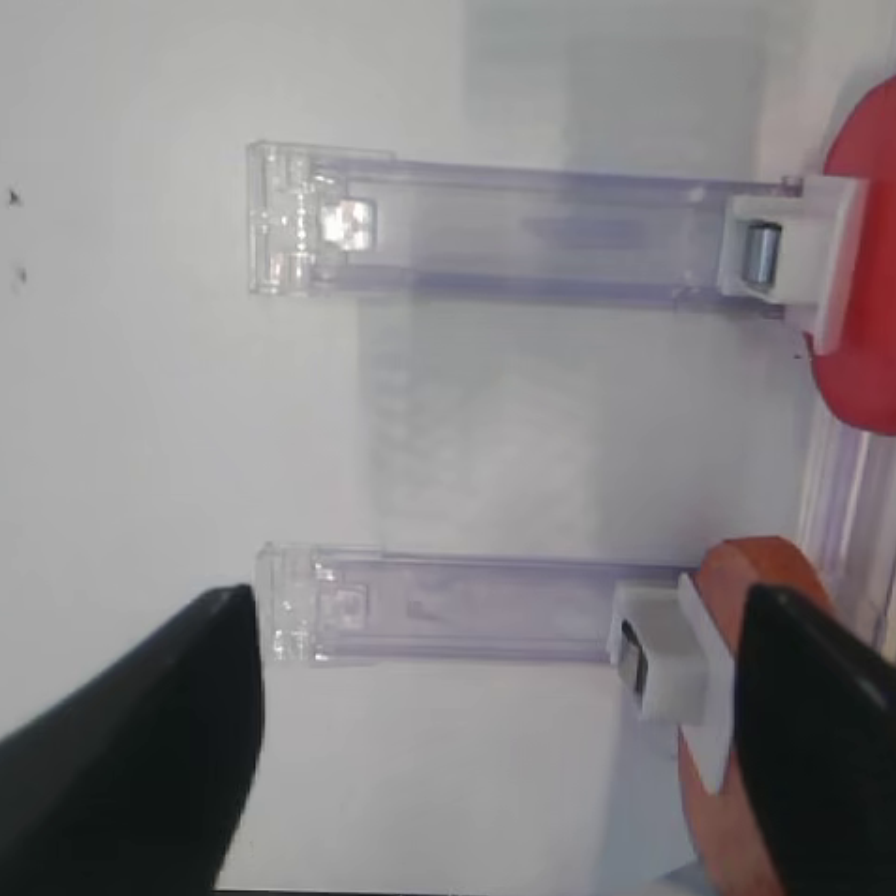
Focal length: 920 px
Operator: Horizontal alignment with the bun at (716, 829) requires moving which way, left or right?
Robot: Right
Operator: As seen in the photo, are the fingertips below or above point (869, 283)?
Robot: Below
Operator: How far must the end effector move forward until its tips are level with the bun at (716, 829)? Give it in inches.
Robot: Around 3.0 inches
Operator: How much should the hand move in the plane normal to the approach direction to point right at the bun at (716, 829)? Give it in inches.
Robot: 2.2 inches right, 4.5 inches down
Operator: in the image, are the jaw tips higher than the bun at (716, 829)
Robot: Yes
